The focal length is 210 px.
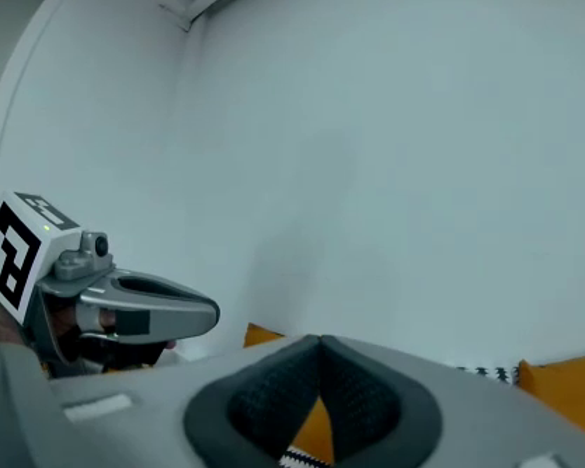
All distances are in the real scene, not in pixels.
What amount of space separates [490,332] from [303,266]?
680 mm

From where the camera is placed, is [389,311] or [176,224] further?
[176,224]

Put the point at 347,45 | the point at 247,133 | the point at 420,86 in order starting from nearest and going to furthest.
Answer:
1. the point at 420,86
2. the point at 347,45
3. the point at 247,133

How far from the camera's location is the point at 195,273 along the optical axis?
111.1 cm

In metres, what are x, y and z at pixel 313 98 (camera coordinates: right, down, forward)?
(0.072, -0.541, 0.756)

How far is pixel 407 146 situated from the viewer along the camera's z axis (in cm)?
58.5

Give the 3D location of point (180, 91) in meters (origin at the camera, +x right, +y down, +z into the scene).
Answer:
(-0.758, -0.916, 1.173)

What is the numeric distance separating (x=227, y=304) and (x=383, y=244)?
766 mm

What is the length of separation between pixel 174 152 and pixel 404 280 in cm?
140.5

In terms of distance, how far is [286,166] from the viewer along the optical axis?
82.0 cm

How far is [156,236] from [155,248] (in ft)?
0.241

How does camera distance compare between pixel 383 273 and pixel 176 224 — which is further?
pixel 176 224

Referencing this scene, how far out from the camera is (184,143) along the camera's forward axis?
1.182 metres

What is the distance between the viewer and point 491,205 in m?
0.456

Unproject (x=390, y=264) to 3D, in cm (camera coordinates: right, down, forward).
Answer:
(31.3, 9.9, 63.0)

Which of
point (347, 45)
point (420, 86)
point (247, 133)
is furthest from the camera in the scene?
point (247, 133)

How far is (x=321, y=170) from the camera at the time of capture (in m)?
0.744

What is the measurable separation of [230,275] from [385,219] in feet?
2.358

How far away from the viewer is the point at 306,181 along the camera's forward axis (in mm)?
778

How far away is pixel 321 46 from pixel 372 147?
0.548 meters

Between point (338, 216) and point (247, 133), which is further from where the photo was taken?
point (247, 133)

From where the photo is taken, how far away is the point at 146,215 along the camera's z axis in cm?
110.2

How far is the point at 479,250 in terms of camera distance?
48.2cm
